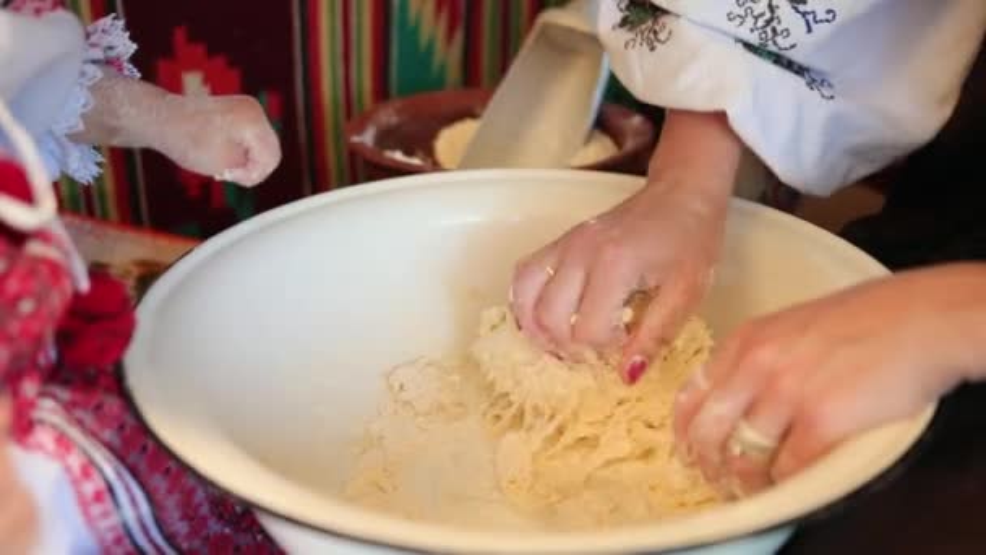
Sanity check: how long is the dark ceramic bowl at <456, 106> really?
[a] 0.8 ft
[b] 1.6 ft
[a] 0.8 ft
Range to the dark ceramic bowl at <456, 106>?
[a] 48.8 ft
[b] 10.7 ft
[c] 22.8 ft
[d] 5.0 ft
[d] 5.0 ft
